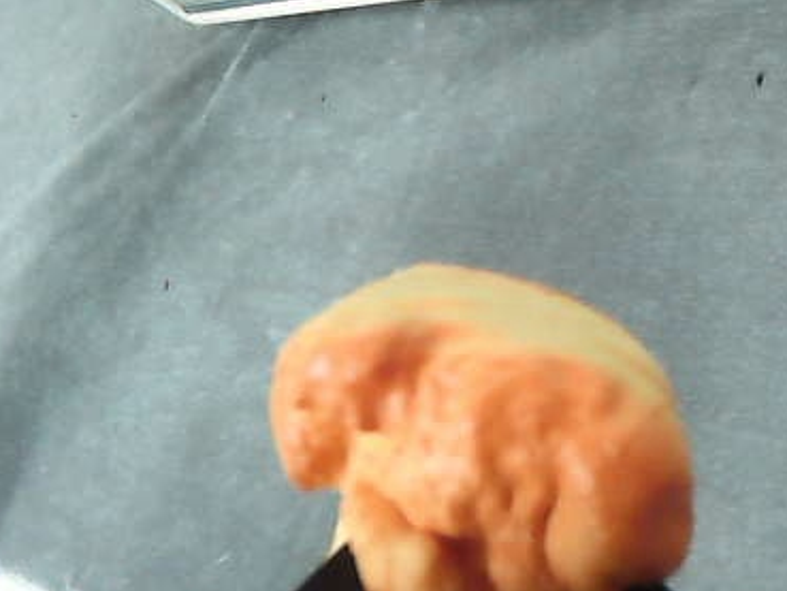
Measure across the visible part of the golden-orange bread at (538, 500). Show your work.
Physical span ≈ 3.5 cm
Edges: (363, 579), (684, 435)
Span in the image = √((684 - 363)² + (579 - 435)²) = 352 px
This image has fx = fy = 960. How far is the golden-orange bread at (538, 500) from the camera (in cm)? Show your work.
Distance = focal length × physical span / span in the image = 960 × 3.5 / 352 = 9.5 cm
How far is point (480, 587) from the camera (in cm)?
8.9
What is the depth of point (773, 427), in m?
0.29
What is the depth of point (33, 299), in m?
0.55
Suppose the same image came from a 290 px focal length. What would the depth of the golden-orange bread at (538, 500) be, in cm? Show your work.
Distance = focal length × physical span / span in the image = 290 × 3.5 / 352 = 2.9 cm
